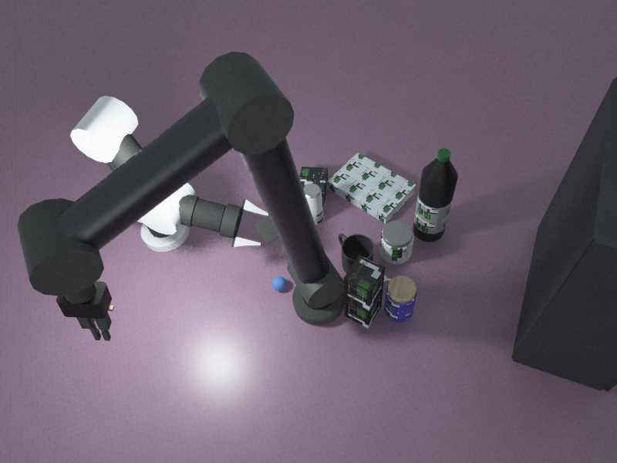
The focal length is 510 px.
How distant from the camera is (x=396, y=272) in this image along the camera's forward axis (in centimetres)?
137.4

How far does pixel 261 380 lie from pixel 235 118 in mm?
750

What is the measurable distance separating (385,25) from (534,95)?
2.144 feet

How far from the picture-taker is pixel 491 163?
5.161 feet

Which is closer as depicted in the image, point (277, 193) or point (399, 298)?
point (277, 193)

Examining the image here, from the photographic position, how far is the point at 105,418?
1204 mm

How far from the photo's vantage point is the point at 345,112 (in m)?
1.753

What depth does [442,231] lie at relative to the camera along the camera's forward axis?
4.589ft

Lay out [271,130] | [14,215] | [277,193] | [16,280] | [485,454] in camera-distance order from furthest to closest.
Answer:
[14,215], [16,280], [485,454], [277,193], [271,130]

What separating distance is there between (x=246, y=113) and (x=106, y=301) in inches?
17.59

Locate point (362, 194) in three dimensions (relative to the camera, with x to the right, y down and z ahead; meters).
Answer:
(0.158, -0.108, 1.494)

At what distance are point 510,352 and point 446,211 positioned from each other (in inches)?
14.91

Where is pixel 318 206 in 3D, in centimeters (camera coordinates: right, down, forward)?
(2.7, -7.0, 141.5)

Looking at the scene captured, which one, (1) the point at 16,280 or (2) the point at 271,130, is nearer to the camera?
(2) the point at 271,130

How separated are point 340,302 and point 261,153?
63.7cm

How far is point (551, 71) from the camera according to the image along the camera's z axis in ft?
5.898

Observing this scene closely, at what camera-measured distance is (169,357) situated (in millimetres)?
1281

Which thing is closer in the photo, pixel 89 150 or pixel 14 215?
pixel 89 150

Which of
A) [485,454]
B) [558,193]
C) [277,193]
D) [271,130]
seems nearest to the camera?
[271,130]

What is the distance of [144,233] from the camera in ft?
4.821

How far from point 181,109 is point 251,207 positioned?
2.362 ft

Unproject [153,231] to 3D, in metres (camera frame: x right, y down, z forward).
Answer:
(-0.438, 0.001, 1.436)

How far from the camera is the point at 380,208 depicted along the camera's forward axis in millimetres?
1459
